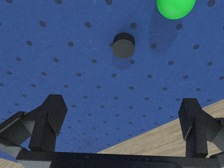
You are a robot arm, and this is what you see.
The distance from the gripper fingertips to the cap near (123, 45) is what? about 9.3 cm
